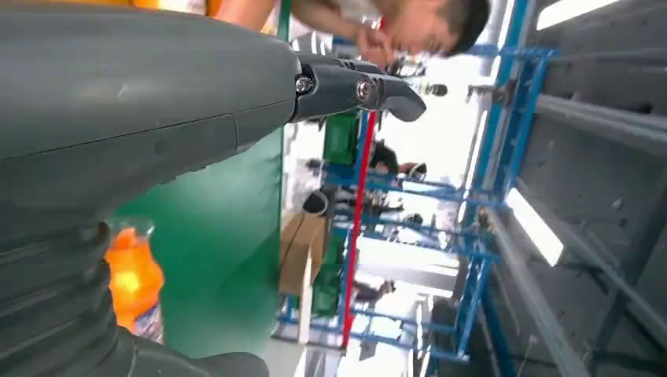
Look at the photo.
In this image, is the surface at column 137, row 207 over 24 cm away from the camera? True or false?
True.

